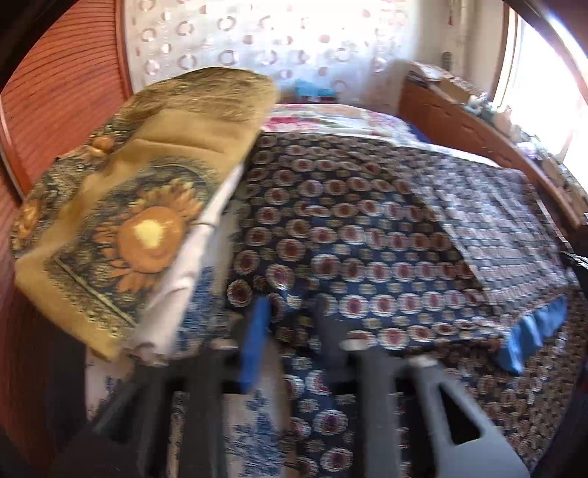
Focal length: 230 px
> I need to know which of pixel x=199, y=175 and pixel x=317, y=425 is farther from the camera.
Measured from the camera, the farther of pixel x=199, y=175 and pixel x=317, y=425 is pixel x=199, y=175.
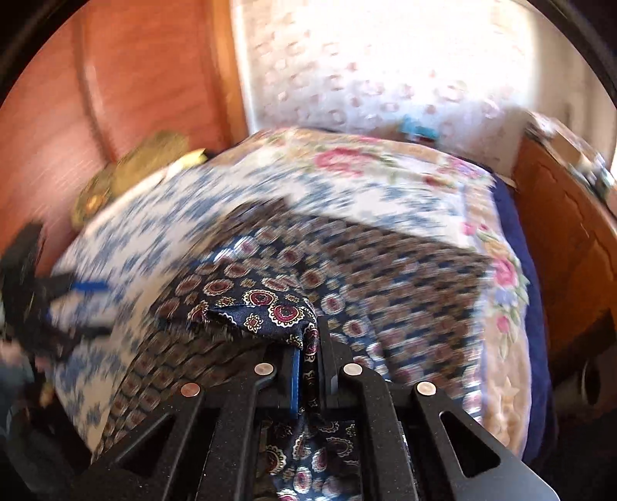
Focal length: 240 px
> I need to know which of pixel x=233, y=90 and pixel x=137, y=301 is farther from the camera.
Measured from the camera, the farther of pixel x=233, y=90 and pixel x=137, y=301 is pixel x=233, y=90.
